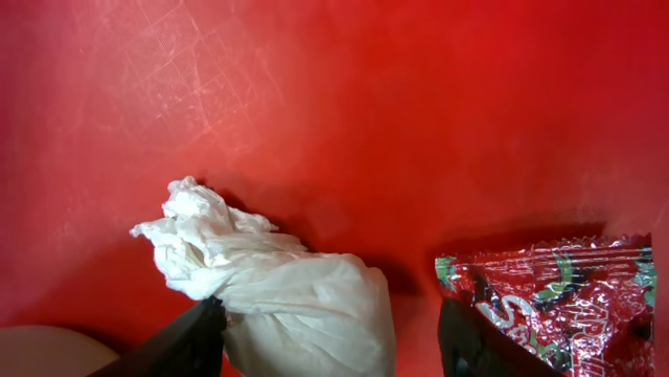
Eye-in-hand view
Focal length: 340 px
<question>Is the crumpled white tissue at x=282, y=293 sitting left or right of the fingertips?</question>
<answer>Left.</answer>
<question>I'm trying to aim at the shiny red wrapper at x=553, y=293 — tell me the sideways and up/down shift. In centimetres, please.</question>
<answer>6.3 centimeters right, 0.4 centimeters up.</answer>
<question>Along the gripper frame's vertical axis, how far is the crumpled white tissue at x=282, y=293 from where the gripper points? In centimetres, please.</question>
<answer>0.8 centimeters up.</answer>
